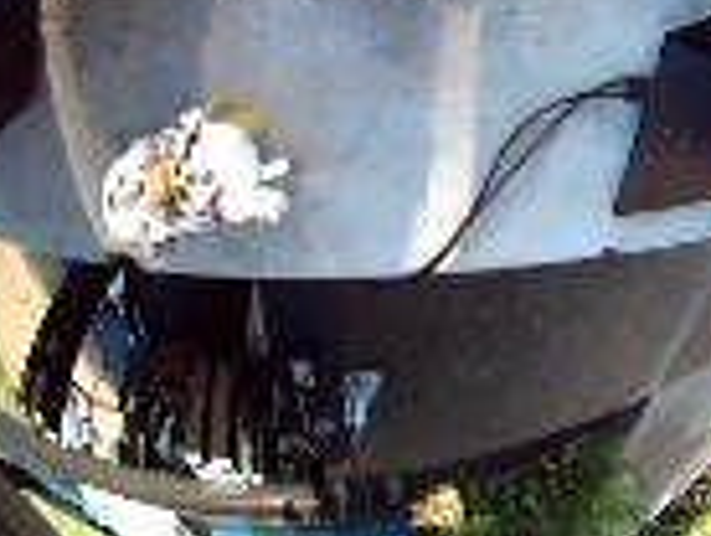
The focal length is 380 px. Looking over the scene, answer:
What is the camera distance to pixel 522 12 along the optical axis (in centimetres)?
27.4

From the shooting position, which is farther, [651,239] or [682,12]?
[651,239]

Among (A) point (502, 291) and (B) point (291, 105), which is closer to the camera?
(B) point (291, 105)

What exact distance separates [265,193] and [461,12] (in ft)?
0.700

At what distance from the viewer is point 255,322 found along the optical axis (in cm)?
73.1

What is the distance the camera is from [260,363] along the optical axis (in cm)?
77.9

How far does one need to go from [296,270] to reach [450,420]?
53.21 inches

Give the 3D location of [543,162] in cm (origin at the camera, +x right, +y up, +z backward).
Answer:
(19.4, 10.7, -37.7)

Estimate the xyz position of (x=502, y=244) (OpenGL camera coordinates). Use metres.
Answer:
(0.167, 0.023, -0.448)

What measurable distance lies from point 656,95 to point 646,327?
4.944 ft

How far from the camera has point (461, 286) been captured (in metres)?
1.166

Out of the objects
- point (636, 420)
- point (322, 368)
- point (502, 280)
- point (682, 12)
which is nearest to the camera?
point (682, 12)

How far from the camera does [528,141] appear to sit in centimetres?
36.0

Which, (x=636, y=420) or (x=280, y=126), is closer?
(x=280, y=126)

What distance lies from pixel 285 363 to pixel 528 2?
2.364 feet

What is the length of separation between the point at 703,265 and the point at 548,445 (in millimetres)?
1222

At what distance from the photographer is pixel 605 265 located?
1.169 meters

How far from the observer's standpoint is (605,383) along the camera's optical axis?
1634 mm

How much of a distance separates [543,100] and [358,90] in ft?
0.592

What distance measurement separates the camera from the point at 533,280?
1.179 m

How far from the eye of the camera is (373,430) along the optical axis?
1587 millimetres

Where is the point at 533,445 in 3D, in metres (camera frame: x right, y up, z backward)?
(0.760, -0.941, -1.868)

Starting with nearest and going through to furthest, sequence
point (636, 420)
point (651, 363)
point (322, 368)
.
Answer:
point (322, 368), point (651, 363), point (636, 420)
